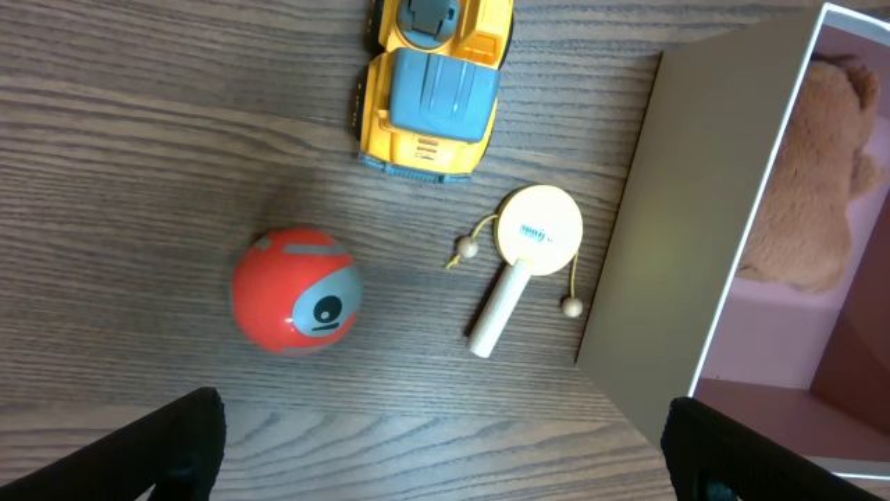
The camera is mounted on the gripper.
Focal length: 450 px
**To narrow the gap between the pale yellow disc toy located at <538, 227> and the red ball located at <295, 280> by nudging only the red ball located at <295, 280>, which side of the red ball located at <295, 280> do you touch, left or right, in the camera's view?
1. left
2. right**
1

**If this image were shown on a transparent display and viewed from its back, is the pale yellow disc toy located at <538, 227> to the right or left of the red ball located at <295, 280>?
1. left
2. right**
1

